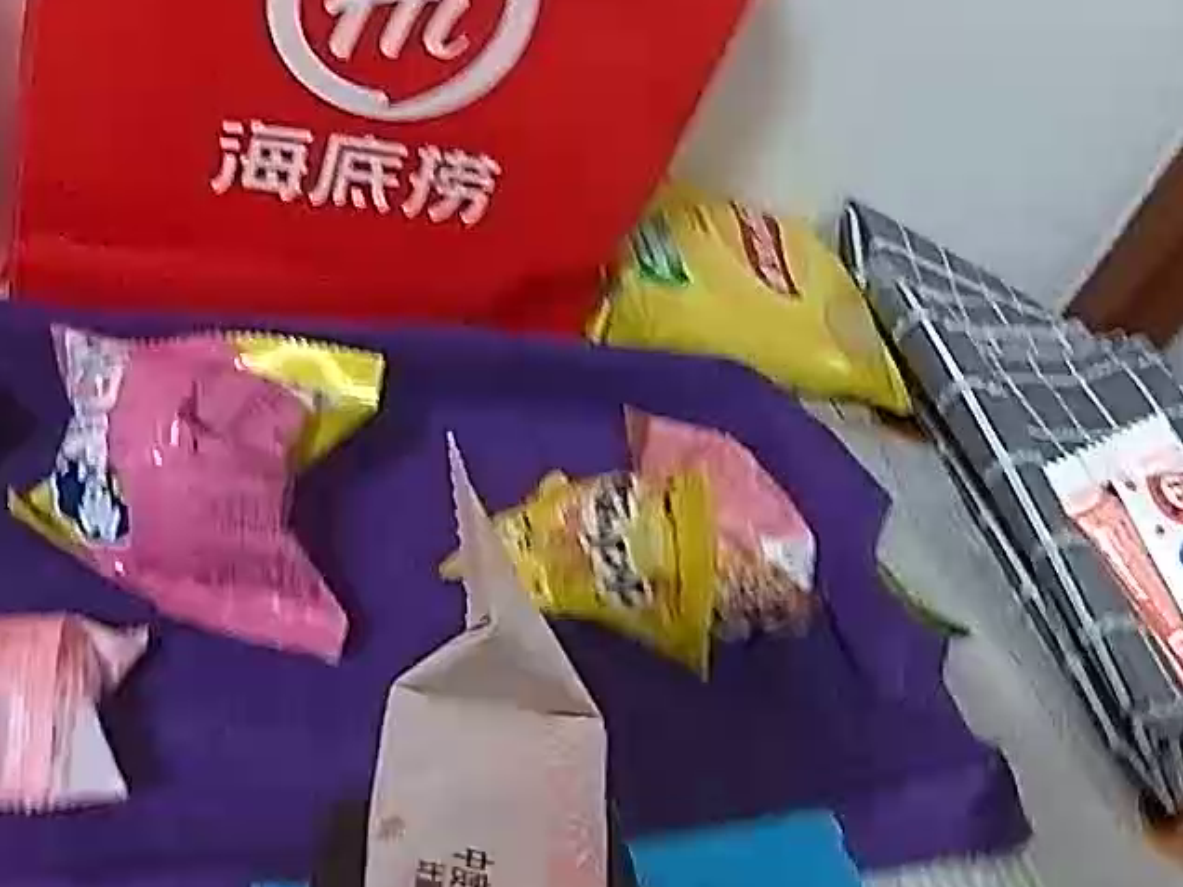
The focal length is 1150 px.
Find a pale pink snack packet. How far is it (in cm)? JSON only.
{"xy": [482, 835], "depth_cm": 9.4}
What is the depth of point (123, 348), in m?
0.32
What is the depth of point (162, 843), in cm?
27.2
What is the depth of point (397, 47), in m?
0.33
